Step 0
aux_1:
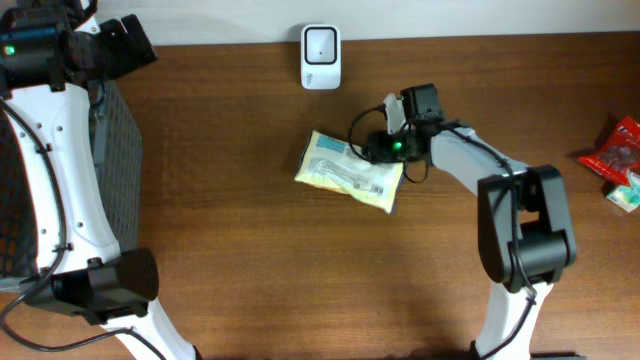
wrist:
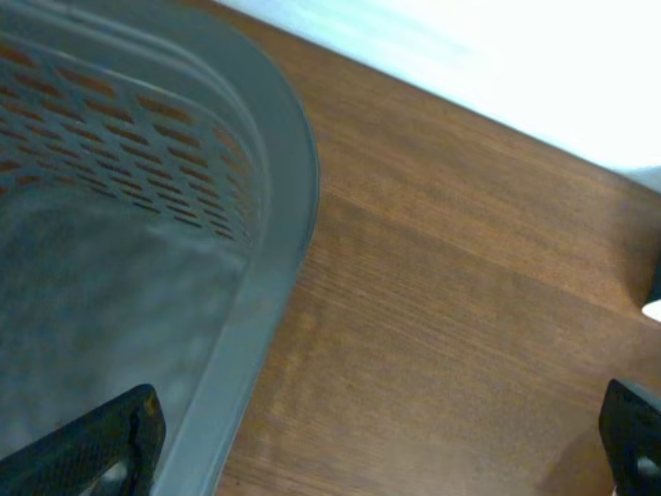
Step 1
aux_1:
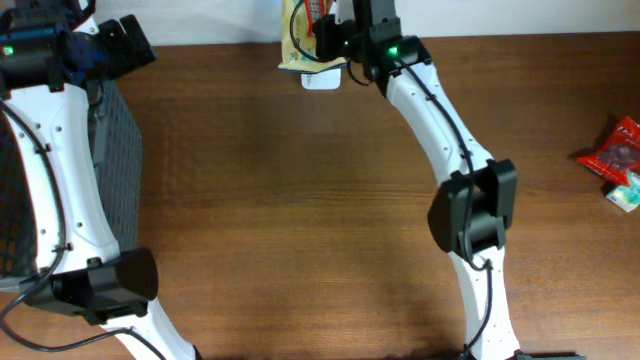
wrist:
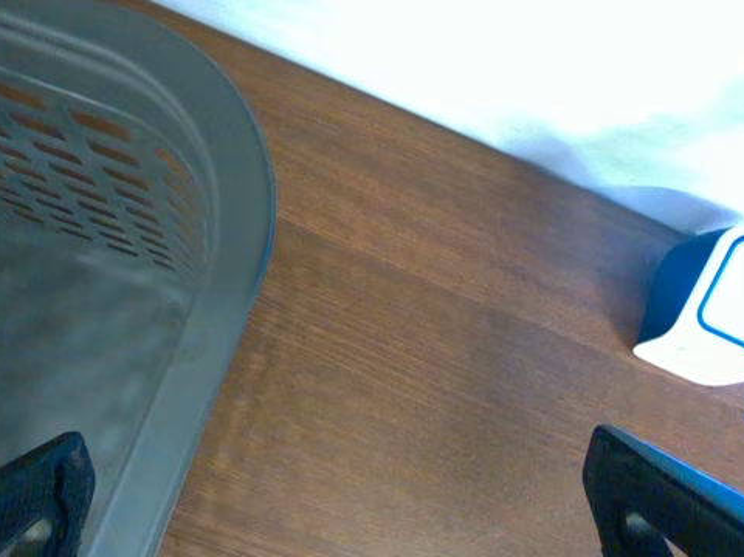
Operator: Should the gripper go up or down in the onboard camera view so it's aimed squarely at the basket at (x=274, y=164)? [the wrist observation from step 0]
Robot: up
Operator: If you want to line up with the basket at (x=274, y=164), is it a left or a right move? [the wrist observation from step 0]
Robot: left
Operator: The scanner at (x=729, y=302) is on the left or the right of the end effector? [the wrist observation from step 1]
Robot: right
